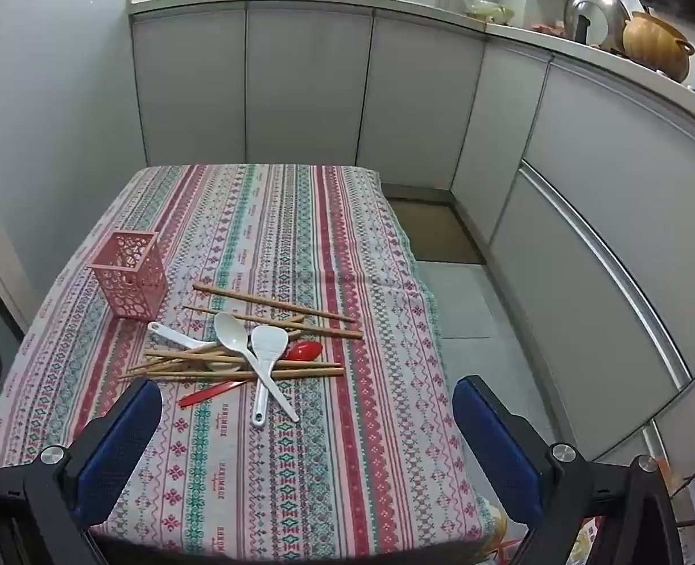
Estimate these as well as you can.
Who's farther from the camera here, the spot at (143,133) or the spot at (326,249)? Farther: the spot at (143,133)
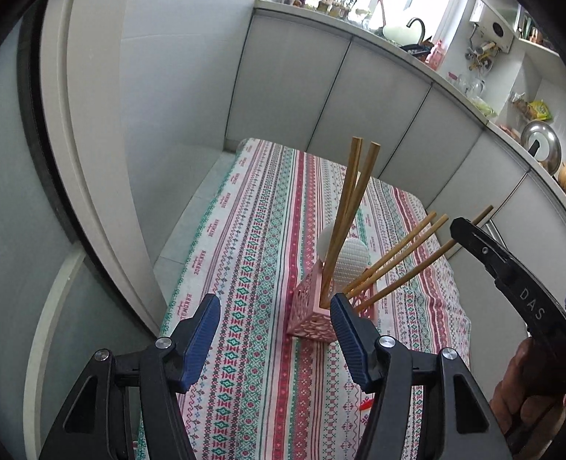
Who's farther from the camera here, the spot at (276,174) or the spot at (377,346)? Farther: the spot at (276,174)
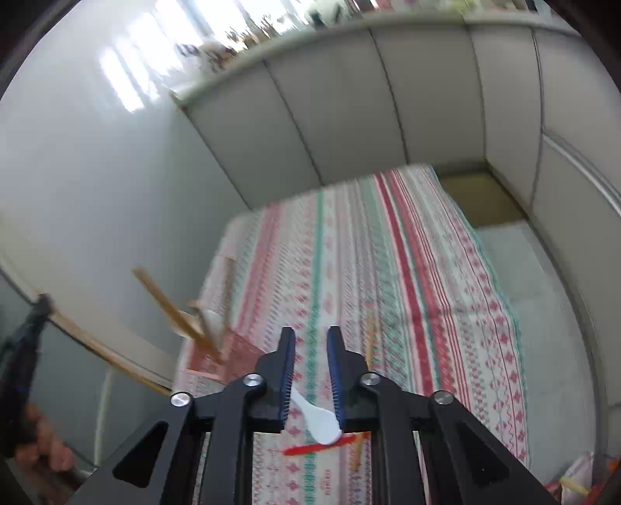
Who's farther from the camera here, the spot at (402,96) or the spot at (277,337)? Farther: the spot at (402,96)
